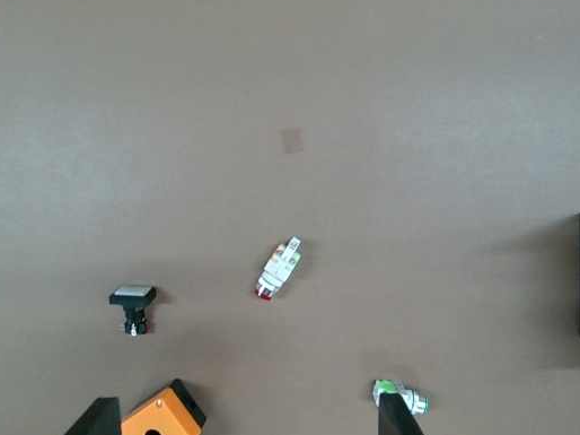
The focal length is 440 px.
Camera distance of the point seen at (x=279, y=269)?
52.7 cm

Estimate the camera's range to point (x=421, y=411).
52.9 cm

Where along the depth axis is point (x=483, y=10), counting from the camera?
52.5 cm

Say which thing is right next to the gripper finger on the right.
A small white part with green on it

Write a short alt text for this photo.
A few small parts, some white and one black, lie scattered beside an orange and black object, with dark gripper fingers at the bottom edge.

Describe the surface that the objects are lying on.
The objects lie on a plain, smooth grey-brown surface with a small, slightly darker square mark on it.

